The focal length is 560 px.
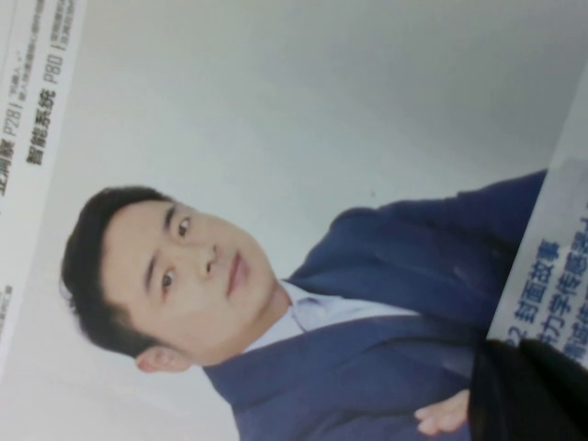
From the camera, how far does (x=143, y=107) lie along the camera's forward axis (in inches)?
6.06

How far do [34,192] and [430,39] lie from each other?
0.388 ft

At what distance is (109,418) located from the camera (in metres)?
0.164

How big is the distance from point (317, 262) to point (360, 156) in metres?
0.029

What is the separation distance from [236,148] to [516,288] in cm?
7.7

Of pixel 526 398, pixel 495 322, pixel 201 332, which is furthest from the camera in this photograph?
pixel 201 332

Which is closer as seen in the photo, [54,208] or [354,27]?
[354,27]

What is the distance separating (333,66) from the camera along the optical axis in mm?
138

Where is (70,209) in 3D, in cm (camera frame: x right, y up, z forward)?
(-6.4, 0.7, 16.3)

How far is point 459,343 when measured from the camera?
0.135 m

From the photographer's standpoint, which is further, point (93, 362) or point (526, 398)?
point (93, 362)

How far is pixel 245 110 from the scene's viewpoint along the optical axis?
0.146 m

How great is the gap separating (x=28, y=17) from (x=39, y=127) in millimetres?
31

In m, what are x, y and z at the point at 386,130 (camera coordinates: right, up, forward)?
(0.023, 0.025, 0.136)

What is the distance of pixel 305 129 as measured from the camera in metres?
0.142

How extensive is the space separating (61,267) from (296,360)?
0.246ft

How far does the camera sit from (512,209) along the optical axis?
0.424ft

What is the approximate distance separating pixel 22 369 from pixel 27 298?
2.2 centimetres

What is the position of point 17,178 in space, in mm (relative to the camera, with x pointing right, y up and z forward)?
(-81, 16, 167)

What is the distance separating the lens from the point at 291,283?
5.74 inches

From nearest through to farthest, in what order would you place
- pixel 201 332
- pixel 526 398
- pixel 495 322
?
pixel 526 398
pixel 495 322
pixel 201 332

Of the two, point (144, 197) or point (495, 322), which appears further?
point (144, 197)

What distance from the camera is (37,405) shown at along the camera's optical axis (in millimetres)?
170
